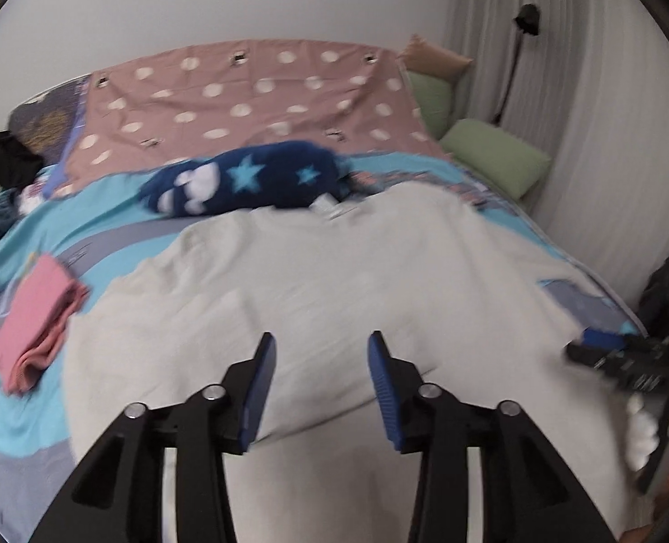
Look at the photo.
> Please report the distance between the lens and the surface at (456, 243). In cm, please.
33.2 cm
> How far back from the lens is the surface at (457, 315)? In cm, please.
25.2 cm
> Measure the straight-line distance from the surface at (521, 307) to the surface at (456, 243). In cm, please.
11.8 cm
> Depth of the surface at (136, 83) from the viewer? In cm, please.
67.2 cm
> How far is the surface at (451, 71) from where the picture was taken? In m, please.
1.129 m
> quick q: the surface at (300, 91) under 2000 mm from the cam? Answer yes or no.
Yes
